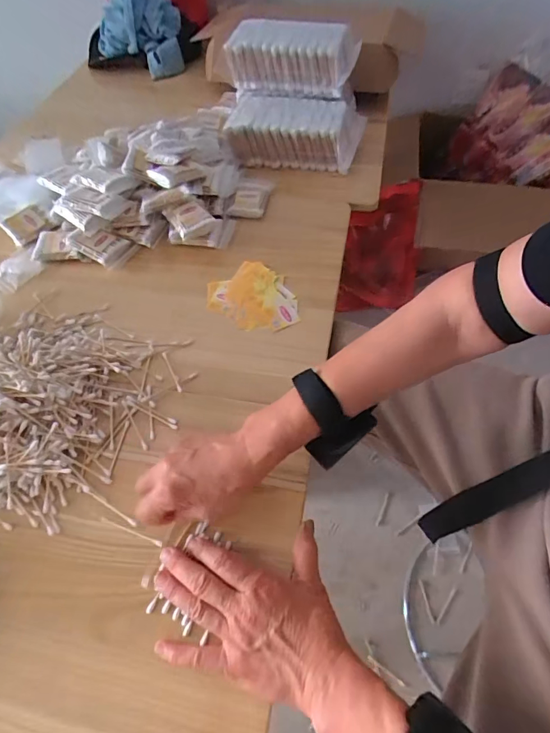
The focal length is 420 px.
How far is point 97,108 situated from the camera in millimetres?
1033

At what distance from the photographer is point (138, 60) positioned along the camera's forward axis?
1006mm

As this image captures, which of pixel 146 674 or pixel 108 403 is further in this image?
pixel 108 403

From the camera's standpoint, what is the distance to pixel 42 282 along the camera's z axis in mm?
612

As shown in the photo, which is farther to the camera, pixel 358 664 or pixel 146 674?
pixel 146 674

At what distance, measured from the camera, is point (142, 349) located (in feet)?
1.781

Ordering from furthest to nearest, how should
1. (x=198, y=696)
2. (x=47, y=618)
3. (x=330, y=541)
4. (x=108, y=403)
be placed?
(x=330, y=541) > (x=108, y=403) > (x=47, y=618) > (x=198, y=696)

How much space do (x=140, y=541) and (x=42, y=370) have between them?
227 millimetres

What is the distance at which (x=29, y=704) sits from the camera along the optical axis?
35.4 cm

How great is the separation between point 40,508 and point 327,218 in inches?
21.70

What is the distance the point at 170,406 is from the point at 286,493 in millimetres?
172

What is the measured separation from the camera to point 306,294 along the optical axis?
58.0 cm

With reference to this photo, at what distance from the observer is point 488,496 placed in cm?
40.6

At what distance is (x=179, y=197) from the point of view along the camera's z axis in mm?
605

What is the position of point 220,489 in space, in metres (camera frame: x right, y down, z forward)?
(-0.047, 0.106, 0.366)

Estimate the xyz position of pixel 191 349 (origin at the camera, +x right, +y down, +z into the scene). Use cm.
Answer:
(-10.7, -2.2, 54.0)

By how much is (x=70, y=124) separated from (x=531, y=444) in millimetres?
1239

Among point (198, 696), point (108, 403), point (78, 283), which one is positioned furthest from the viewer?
point (78, 283)

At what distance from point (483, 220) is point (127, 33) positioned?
0.934 m

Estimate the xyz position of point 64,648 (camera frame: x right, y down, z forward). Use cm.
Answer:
(-18.3, 24.5, 37.5)

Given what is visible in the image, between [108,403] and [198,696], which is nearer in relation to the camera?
[198,696]

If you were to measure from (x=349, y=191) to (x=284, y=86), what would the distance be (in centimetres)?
24.1

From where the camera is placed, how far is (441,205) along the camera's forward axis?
3.286ft
